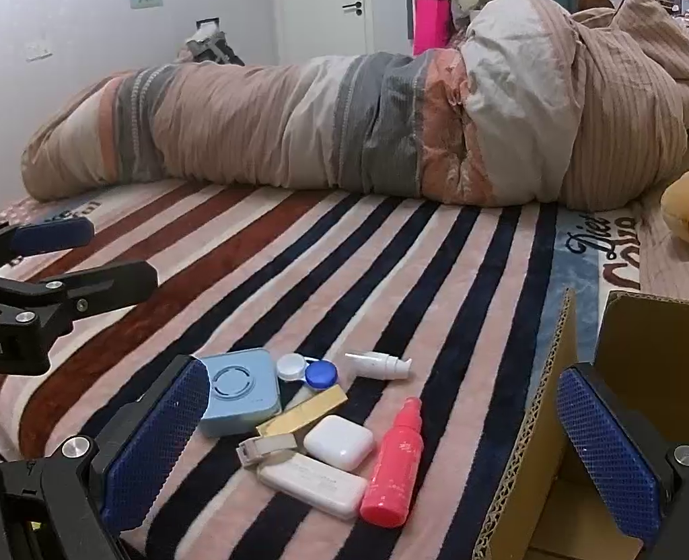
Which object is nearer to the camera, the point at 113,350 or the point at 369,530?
the point at 369,530

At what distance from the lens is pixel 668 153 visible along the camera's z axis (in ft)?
1.50

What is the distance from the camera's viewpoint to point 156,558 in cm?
23.4

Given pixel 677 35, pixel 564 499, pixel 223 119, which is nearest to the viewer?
pixel 564 499

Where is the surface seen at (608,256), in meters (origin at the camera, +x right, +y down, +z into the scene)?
(0.370, -0.026, 0.498)

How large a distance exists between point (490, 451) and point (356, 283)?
280 mm

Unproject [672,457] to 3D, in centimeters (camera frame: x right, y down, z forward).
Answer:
(6.8, 4.0, 6.1)

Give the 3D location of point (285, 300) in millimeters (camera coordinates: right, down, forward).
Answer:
(-71, 25, 499)

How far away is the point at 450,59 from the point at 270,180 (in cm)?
39.8

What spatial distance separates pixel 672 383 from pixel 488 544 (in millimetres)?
160

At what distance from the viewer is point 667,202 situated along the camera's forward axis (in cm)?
37.5

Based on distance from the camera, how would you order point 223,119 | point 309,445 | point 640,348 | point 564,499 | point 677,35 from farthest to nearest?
point 223,119
point 677,35
point 309,445
point 564,499
point 640,348

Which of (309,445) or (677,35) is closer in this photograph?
(309,445)

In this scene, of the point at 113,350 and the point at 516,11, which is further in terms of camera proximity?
the point at 516,11

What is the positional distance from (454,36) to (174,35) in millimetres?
1926

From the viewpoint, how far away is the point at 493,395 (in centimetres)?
34.6

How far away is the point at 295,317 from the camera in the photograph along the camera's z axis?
469mm

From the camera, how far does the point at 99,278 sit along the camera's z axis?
0.481ft

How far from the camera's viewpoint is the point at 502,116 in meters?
0.53

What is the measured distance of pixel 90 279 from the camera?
144 mm

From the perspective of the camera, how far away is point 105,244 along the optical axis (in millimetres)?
654

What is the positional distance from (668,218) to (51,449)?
0.72m

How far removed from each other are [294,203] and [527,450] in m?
0.66
